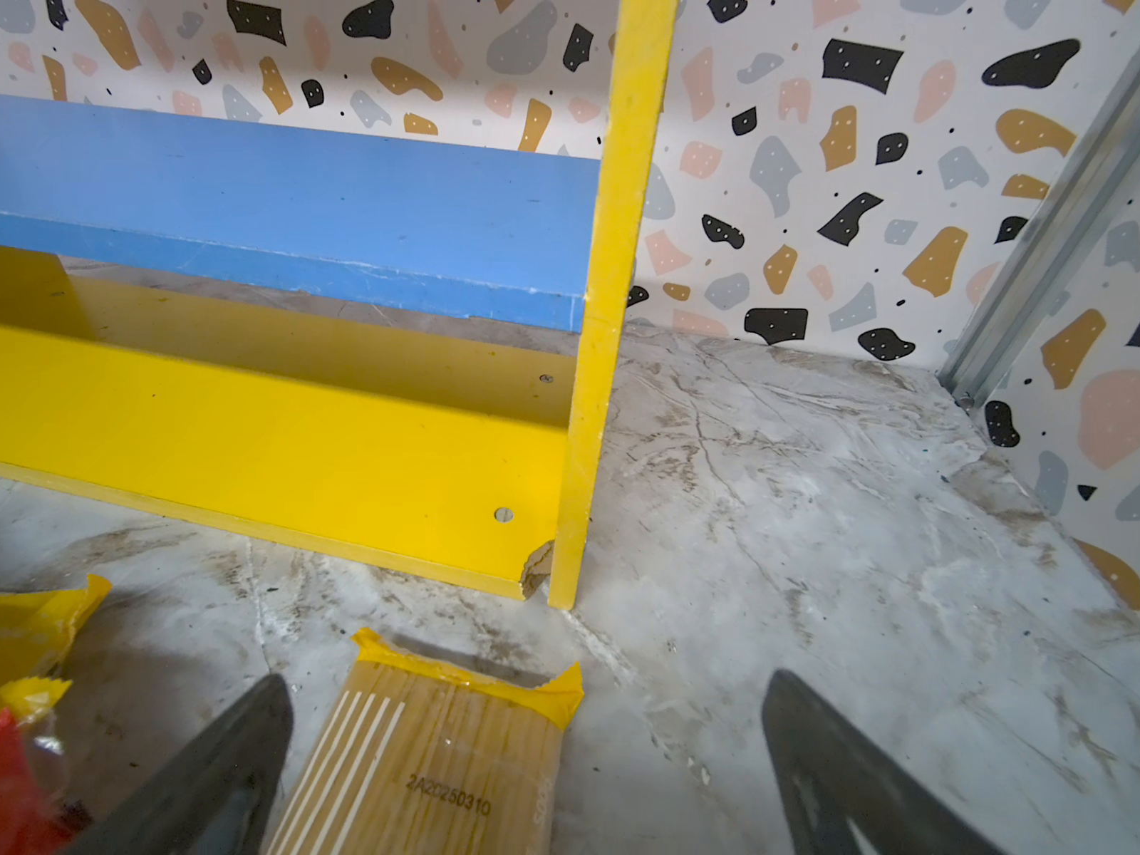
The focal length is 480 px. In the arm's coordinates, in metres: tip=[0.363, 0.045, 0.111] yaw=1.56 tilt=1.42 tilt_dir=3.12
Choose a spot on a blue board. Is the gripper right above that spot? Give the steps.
Blue board: pixel (408, 224)
Where the gripper would land: (506, 837)
Offset right in the image ≈ -0.044 m
Offset up in the image ≈ 0.136 m
Image right, in the arm's axes = (cos(yaw), sin(yaw)) = (cos(1.56), sin(1.56)) = (0.011, 1.000)
Image up, in the arm's axes = (-sin(yaw), cos(yaw)) = (-1.000, 0.011)
Move = offset right * image right + offset up * image up = -0.044 * (0.011, 1.000) + 0.136 * (-1.000, 0.011) = (-0.136, -0.043) m
Goal = tip + move = (0.363, 0.045) + (-0.136, -0.043) = (0.227, 0.002) m
Length of the move = sqrt((-0.136)^2 + (-0.043)^2) = 0.143 m
Lined up (within 0.02 m)? 0.143 >= 0.02, so no
